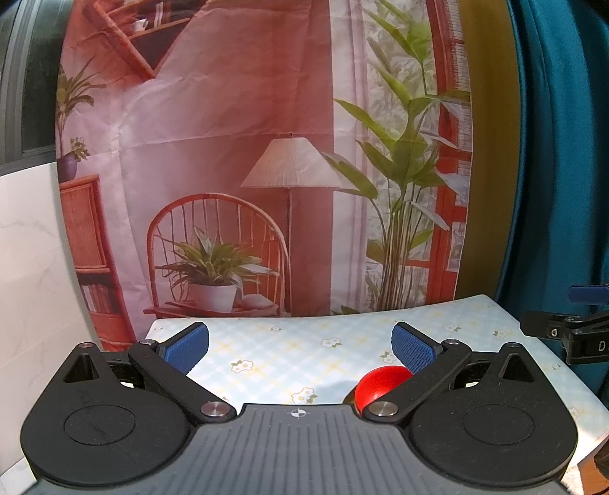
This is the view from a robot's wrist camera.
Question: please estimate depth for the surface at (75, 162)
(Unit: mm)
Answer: 602 mm

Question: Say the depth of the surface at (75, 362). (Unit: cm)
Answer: 7.2 cm

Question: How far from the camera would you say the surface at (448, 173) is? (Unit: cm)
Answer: 61.4 cm

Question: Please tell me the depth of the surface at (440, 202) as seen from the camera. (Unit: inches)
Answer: 25.3 in

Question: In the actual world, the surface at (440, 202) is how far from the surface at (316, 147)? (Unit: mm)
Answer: 335 mm

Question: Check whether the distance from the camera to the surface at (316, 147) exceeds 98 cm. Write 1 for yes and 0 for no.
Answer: 0

